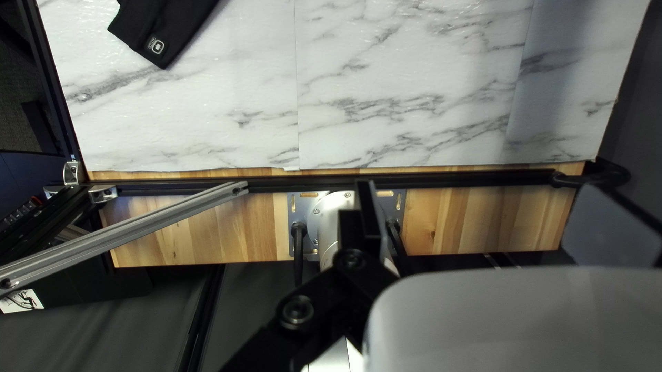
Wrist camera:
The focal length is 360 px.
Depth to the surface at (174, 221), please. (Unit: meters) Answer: 0.460 m
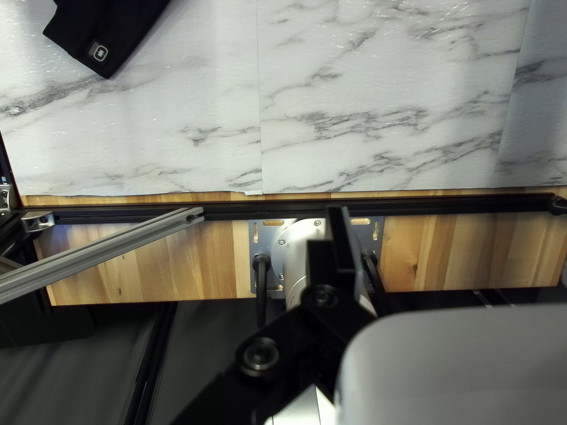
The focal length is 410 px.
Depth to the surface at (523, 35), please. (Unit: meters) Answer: 0.476 m
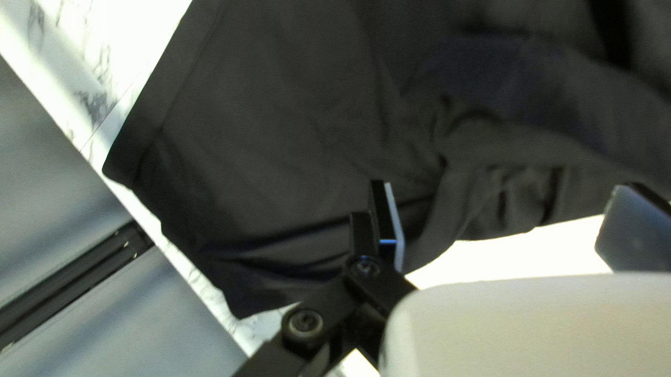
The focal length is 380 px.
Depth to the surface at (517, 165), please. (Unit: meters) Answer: 0.258 m
